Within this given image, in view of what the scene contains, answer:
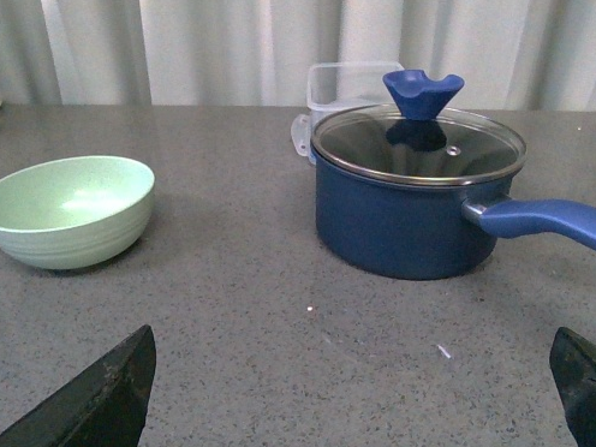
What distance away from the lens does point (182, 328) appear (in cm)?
33.1

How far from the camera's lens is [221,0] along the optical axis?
73.2cm

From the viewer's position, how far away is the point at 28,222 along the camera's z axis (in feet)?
1.353

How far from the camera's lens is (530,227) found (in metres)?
0.293

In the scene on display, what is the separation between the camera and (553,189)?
1.696ft

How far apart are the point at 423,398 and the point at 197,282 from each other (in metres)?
0.190

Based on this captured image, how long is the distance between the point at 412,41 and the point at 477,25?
0.096 m

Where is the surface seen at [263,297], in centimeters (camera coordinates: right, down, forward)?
(-2.6, 5.6, 35.9)

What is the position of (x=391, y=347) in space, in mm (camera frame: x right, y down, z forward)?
(61, 82, 313)

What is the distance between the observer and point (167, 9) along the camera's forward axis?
28.42 inches

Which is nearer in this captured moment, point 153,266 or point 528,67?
point 153,266

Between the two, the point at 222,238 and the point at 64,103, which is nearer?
the point at 222,238

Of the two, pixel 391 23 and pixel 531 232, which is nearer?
pixel 531 232

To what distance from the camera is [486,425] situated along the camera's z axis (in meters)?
0.259

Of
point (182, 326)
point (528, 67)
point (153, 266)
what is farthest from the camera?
point (528, 67)

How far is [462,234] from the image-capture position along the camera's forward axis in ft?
1.153

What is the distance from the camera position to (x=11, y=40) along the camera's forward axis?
0.772 metres

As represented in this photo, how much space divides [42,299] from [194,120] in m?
0.431

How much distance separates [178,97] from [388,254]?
0.556 metres

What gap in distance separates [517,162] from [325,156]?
0.141m

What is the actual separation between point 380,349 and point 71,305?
0.226m

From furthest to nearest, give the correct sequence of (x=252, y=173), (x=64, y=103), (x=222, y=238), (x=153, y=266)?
(x=64, y=103), (x=252, y=173), (x=222, y=238), (x=153, y=266)

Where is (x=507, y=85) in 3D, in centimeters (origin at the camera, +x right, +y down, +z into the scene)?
(33.0, -21.6, 74.8)
